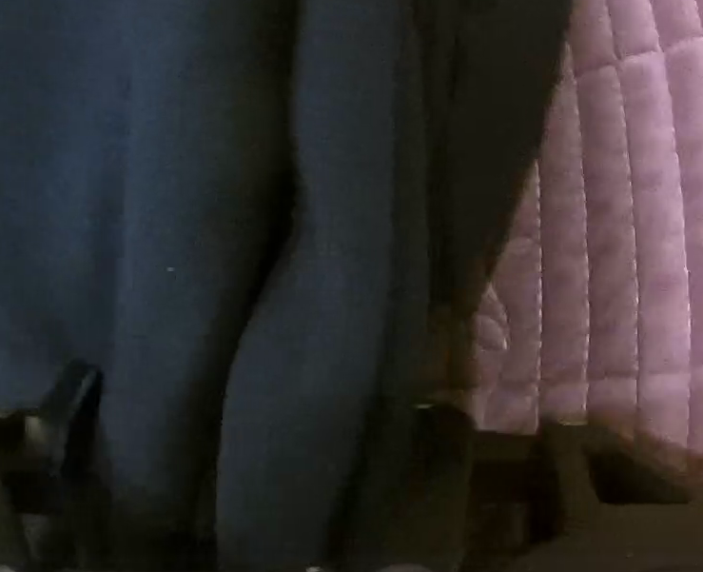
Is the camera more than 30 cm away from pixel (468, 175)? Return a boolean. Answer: False
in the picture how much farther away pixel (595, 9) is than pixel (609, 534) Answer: 6.2 cm.
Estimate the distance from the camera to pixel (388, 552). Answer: 6.4 cm.
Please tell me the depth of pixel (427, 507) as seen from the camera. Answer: 7.2 cm.
